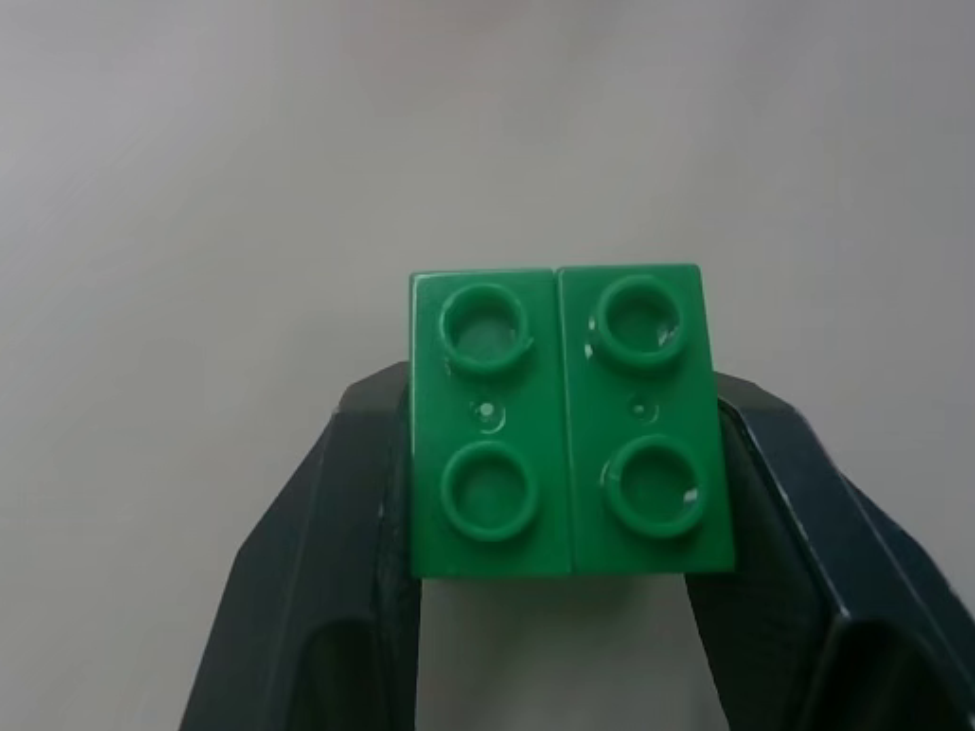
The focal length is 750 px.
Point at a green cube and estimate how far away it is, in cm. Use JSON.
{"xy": [646, 463], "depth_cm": 7.6}
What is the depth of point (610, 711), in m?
0.08
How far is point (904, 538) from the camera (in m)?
0.06
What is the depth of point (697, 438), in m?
0.08
